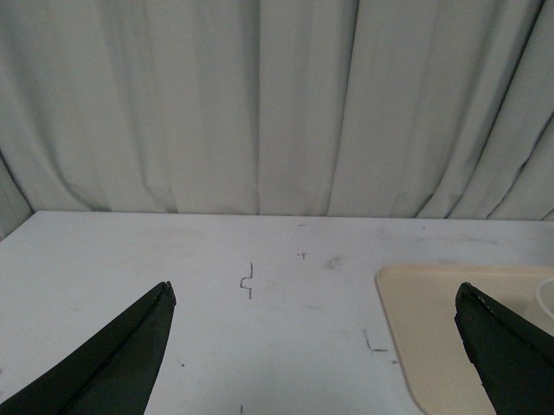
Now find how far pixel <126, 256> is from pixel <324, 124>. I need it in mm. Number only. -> 354
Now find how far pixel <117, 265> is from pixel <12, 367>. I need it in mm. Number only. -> 173
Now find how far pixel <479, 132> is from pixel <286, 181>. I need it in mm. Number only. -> 301
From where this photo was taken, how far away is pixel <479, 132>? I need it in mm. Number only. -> 514
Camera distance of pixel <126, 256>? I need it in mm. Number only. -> 520
